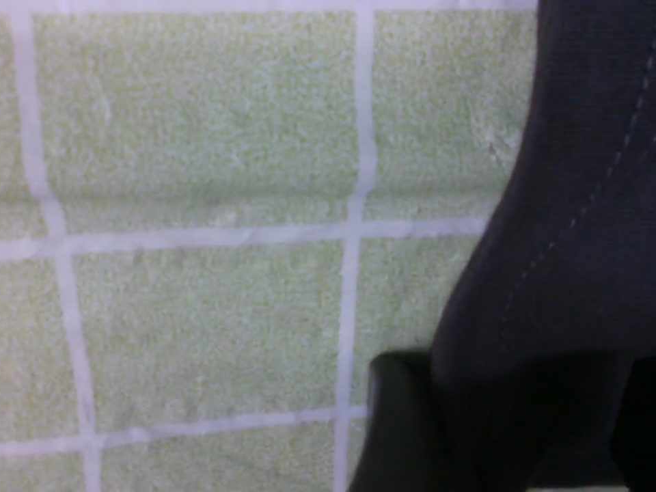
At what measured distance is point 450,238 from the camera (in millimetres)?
111

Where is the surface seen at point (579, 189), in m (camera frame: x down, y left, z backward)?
(-0.009, -0.041, -0.106)

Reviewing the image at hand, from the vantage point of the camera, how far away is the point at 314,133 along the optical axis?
0.099 meters

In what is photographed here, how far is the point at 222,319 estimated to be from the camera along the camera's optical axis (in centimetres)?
10.9

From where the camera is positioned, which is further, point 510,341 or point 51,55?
point 510,341

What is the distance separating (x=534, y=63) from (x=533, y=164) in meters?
0.016

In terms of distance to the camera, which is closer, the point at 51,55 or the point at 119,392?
the point at 51,55

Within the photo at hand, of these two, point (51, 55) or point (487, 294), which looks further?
point (487, 294)

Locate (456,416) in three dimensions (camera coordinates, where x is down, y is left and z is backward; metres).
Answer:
(0.031, -0.023, -0.115)

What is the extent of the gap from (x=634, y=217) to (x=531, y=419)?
0.042m

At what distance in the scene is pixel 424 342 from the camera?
0.387 ft

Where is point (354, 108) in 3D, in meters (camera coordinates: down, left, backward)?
(-0.022, -0.004, -0.099)

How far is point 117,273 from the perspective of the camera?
0.102 meters

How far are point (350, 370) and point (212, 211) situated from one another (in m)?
0.041

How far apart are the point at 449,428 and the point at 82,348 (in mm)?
68

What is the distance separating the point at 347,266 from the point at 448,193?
21 millimetres

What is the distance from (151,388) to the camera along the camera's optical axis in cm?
11.3

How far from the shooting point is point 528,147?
0.340ft

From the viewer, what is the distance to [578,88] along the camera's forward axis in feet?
0.329

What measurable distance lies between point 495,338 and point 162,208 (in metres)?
0.063

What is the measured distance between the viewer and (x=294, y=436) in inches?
4.79
